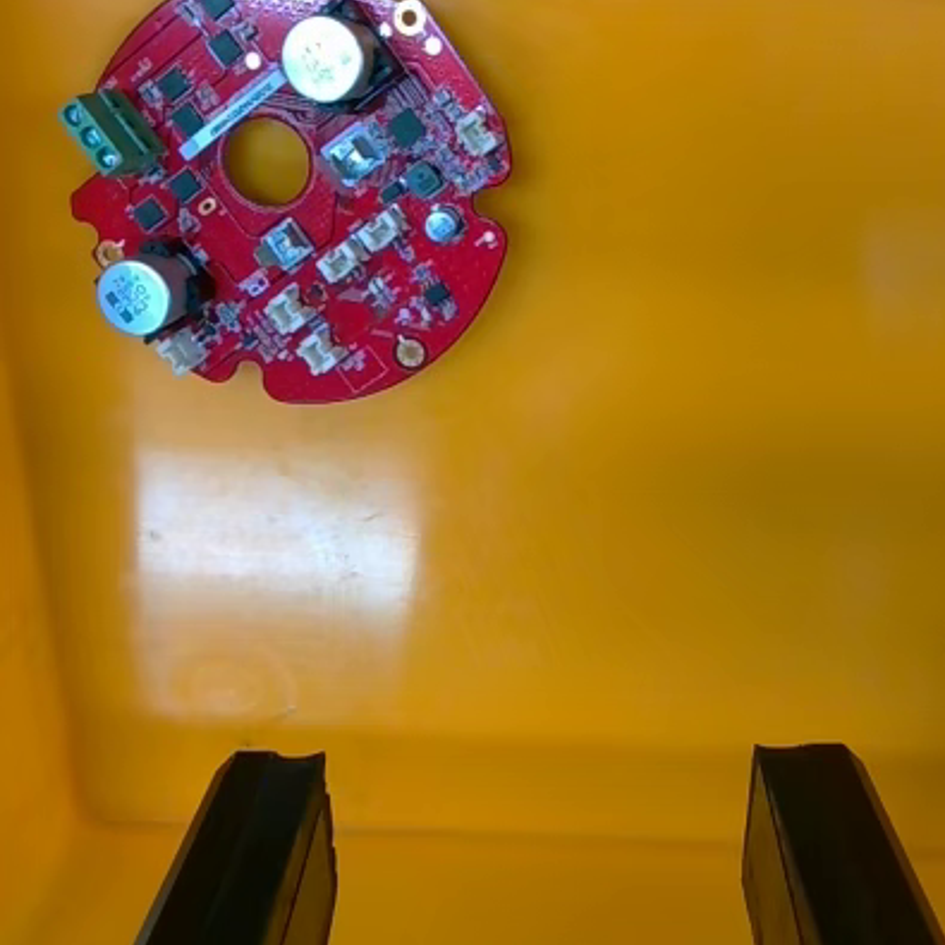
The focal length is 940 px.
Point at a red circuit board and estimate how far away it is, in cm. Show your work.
Pixel: (388, 316)
Edges: (190, 256), (465, 70)
Size in pixels = sqrt((465 - 190)^2 + (256 - 70)^2) = 332 px
True size ≈ 7.2 cm
Distance from the camera = focal length * true size / size in pixels = 940 * 7.2 / 332 = 20.4 cm
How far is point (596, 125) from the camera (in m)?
0.202
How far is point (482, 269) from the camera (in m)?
0.201
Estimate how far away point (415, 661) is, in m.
0.261
